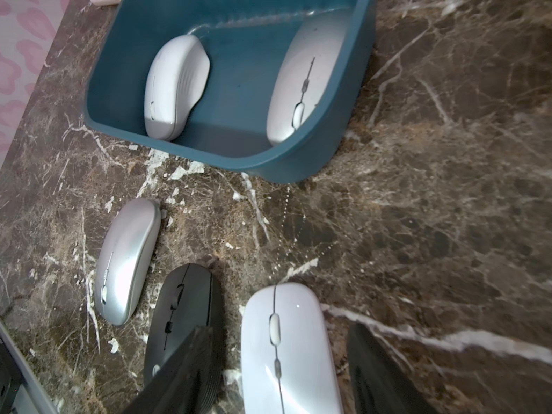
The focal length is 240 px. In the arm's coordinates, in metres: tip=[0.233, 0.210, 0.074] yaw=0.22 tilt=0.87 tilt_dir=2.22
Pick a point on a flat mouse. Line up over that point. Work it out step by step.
Flat mouse: pixel (286, 357)
Where the gripper would land: (311, 323)
Gap right in the image ~ -0.015 m
Gap up in the image ~ -0.016 m
Image right, in the arm's axes = (cos(yaw), sin(yaw)) = (cos(0.22), sin(0.22)) = (0.976, 0.218)
Image up, in the arm's axes = (-sin(yaw), cos(yaw)) = (-0.218, 0.976)
Move = gap right * image right + gap up * image up = -0.015 * (0.976, 0.218) + (-0.016) * (-0.218, 0.976) = (-0.011, -0.019) m
New position = tip + move = (0.233, 0.210) + (-0.011, -0.019) = (0.222, 0.191) m
Length of the move = sqrt((-0.011)**2 + (-0.019)**2) = 0.022 m
Lined up before moving (within 0.02 m)? 0.022 >= 0.02, so no
